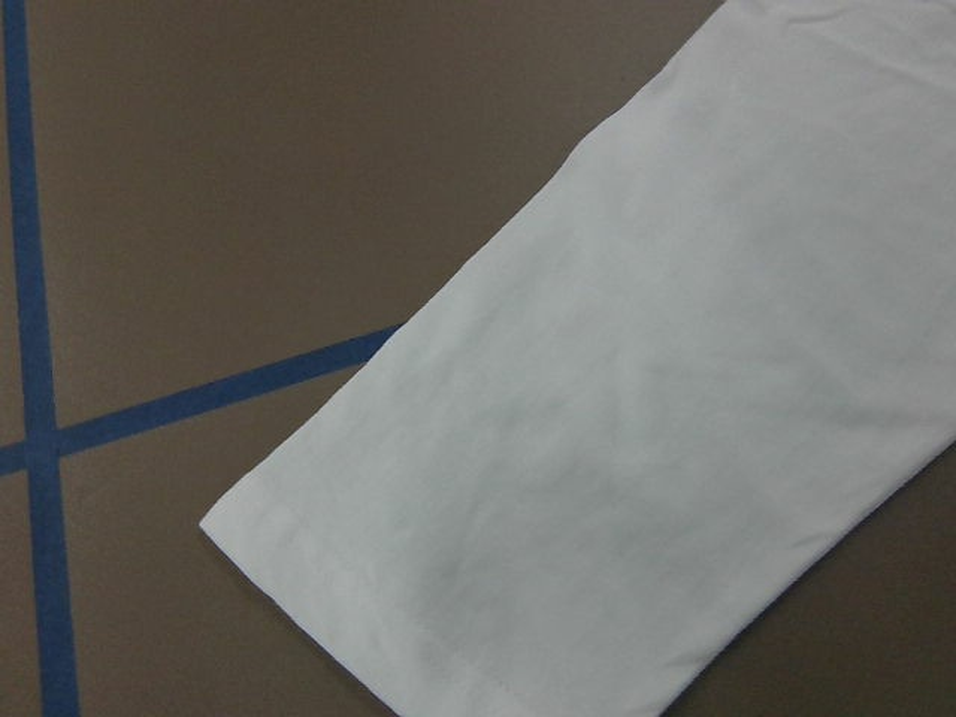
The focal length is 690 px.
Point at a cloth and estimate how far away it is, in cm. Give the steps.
Position in the image: (689, 366)
Edges: (522, 209), (843, 533)
Apparent span = √((843 - 522)² + (533 - 209)²) = 456 px
Physical span ≈ 14.7 cm
Distance from the camera = focal length · physical span / apparent span = 690 · 14.7 / 456 = 22.2 cm
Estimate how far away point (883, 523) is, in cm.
20.1
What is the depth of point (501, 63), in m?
0.283
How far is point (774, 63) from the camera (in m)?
0.278
